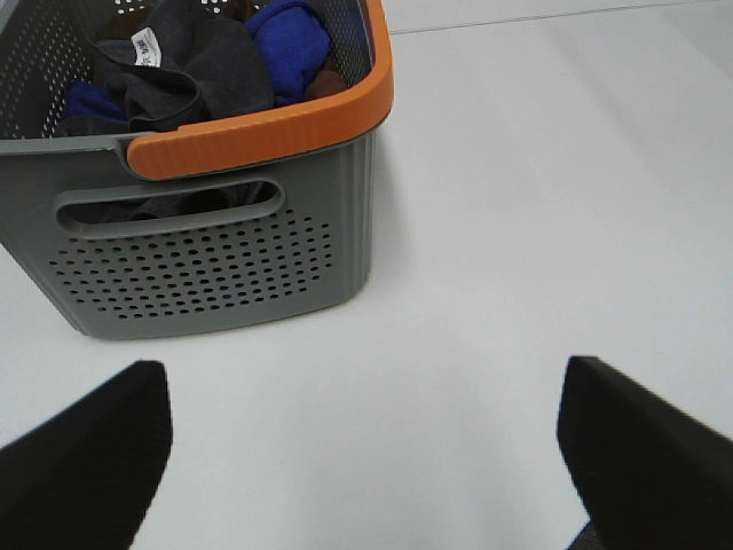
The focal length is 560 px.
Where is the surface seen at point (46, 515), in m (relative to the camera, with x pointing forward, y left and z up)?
(0.075, 0.042, -0.035)

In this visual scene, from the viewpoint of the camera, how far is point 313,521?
0.341 meters

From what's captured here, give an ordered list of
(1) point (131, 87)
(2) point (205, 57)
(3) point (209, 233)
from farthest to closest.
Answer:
(2) point (205, 57) → (1) point (131, 87) → (3) point (209, 233)

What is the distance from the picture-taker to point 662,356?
40.9 centimetres

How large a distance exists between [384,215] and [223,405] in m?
0.212

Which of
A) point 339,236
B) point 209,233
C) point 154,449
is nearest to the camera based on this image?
point 154,449

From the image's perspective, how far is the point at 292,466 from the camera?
14.26 inches

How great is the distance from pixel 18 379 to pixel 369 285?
26.3 cm

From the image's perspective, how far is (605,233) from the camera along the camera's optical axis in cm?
48.7

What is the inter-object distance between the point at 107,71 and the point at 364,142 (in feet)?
0.897

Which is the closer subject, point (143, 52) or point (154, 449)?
point (154, 449)

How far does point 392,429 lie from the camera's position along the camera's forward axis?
377mm

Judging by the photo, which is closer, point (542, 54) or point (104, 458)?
point (104, 458)

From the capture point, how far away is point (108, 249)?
33.4cm

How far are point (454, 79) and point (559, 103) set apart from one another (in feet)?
0.389

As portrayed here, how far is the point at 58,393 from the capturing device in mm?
399

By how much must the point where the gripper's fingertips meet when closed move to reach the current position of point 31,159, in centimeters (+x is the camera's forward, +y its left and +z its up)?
(15.5, 16.1, 7.5)

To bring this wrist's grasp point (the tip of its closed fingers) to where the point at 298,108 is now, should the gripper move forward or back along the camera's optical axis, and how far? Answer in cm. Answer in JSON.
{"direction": "forward", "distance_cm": 16.5}

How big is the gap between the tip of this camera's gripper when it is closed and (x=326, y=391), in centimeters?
28.5

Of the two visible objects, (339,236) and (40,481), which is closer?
(40,481)

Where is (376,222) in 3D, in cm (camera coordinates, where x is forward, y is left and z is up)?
(50.1, -1.0, 2.4)

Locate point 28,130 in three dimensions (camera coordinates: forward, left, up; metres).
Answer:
(0.433, 0.255, 0.091)

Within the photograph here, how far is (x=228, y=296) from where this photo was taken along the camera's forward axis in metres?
0.391

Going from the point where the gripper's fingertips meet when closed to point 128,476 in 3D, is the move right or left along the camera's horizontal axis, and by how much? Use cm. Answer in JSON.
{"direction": "left", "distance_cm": 4.1}

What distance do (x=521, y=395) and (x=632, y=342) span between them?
9.7cm

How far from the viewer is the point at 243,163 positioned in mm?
290

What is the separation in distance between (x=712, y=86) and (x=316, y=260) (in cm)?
51.5
